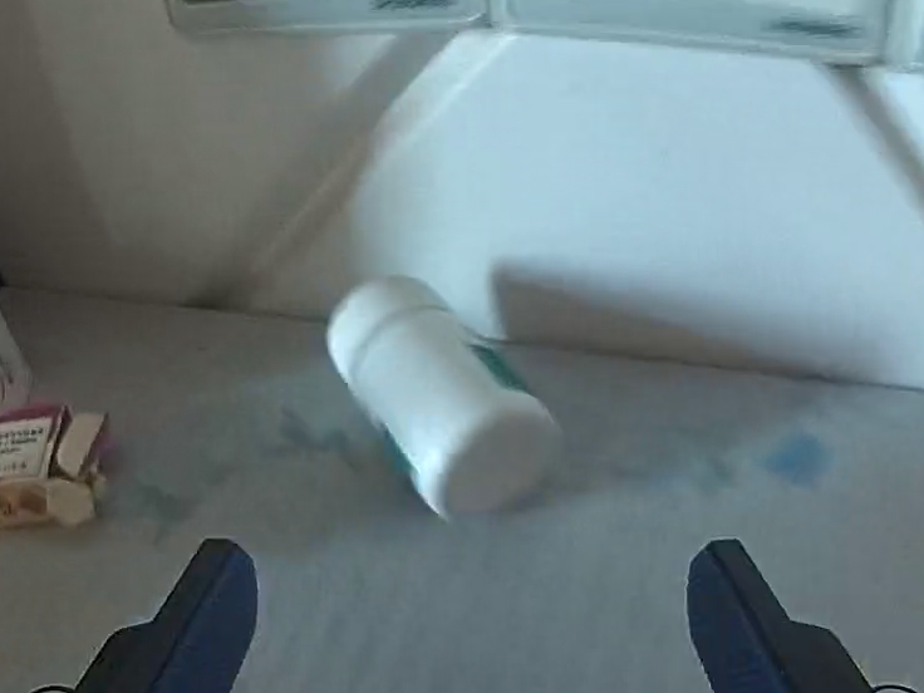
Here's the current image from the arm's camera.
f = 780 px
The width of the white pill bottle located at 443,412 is 2.7 cm.
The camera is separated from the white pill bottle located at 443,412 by 15.0 cm.
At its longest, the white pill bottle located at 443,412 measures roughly 6.0 cm.
